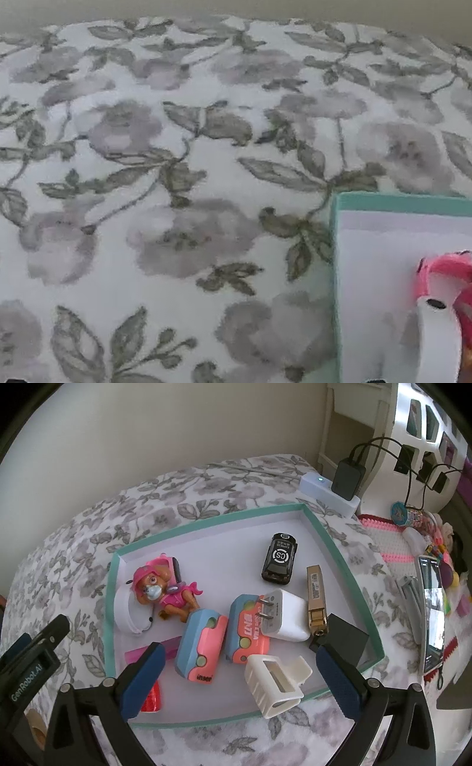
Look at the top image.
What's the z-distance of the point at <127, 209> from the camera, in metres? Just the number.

0.280

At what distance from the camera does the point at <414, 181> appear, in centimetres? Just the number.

29.1

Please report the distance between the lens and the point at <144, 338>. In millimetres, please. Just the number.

221

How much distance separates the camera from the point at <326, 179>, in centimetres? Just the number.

29.5

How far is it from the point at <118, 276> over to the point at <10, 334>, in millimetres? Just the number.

73

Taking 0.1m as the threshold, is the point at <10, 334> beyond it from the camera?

Yes.

